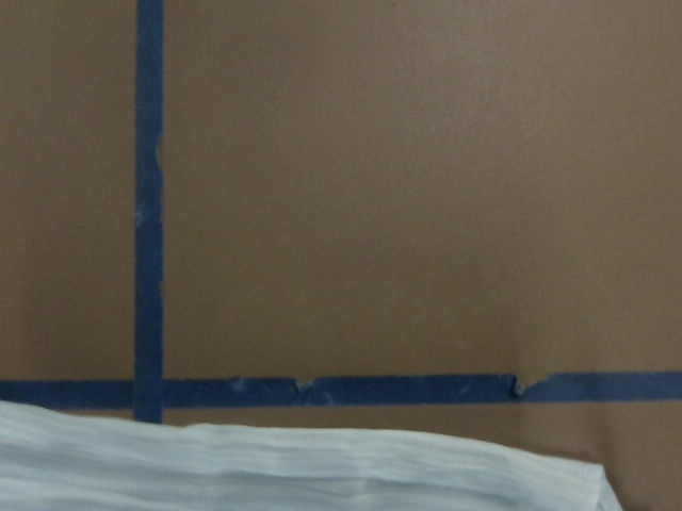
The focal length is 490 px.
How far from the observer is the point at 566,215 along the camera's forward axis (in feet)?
0.612

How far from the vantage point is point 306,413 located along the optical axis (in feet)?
0.598

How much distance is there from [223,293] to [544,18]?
0.164 meters

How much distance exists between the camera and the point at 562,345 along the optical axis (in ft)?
0.596

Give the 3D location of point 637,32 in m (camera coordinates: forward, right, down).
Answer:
(0.191, 0.115, -0.086)

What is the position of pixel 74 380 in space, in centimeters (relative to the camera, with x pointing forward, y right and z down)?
(18.6, -10.2, 4.8)

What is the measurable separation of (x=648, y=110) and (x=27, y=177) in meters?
0.243

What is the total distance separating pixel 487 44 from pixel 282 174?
0.096 metres

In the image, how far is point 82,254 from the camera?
0.187 metres

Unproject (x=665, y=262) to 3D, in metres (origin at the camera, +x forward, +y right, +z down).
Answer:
(0.183, 0.120, 0.003)

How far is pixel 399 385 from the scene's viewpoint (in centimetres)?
18.2

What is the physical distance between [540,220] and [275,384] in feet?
0.386

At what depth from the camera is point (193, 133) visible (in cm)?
19.2

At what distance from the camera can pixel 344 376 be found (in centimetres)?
18.3

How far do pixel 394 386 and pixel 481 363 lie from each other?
33mm

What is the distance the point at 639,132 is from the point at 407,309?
113mm

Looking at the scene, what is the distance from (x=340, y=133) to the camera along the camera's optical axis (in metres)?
0.190

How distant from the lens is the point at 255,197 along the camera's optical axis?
0.616ft
